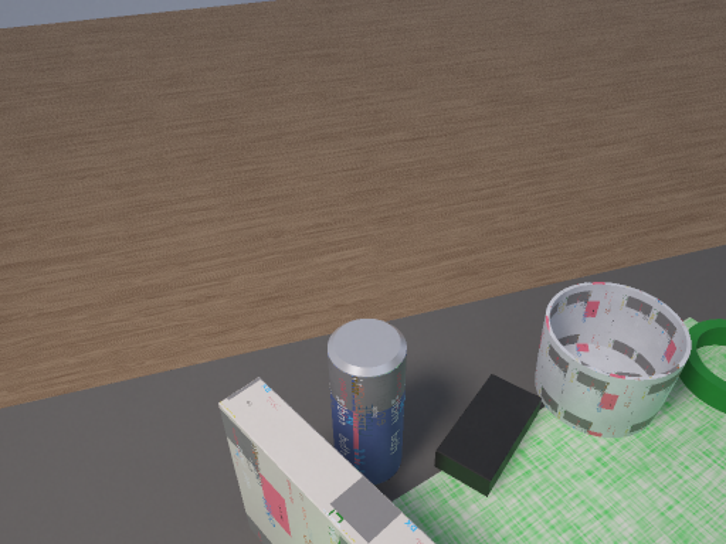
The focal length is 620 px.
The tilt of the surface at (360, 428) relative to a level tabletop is 90°.
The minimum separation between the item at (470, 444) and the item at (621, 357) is 1.0 centimetres.
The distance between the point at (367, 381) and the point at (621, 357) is 29.0 centimetres.
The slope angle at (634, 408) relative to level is 87°.
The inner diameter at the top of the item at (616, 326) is 10.5 centimetres.
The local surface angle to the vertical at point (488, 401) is 90°.
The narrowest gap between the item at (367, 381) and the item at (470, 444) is 2.6 centimetres.
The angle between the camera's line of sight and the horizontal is 40°.
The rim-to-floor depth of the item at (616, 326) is 7.1 centimetres.
